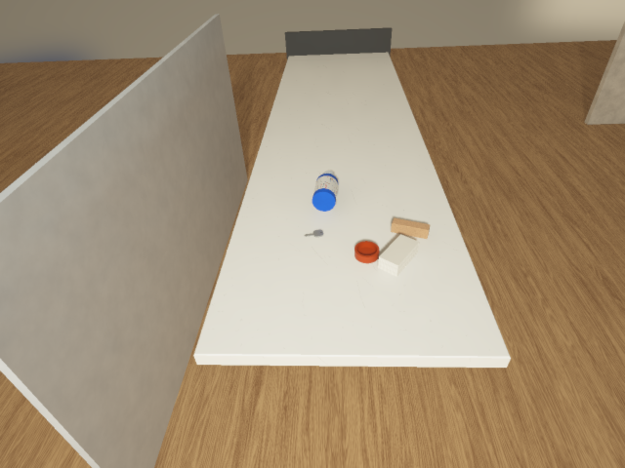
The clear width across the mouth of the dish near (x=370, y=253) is 41 mm.
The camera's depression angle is 39°.
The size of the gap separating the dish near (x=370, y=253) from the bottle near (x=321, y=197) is 143 mm.
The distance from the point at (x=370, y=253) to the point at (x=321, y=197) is 190 mm.
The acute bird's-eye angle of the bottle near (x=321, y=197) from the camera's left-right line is 83°.
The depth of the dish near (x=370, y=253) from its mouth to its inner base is 13 mm.
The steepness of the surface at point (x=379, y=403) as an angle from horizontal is 0°.
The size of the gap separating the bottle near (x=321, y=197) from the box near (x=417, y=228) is 141 mm.
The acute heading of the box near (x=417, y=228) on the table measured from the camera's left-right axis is 22°.
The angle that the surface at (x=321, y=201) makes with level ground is 90°.
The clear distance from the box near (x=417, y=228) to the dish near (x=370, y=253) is 69 mm.
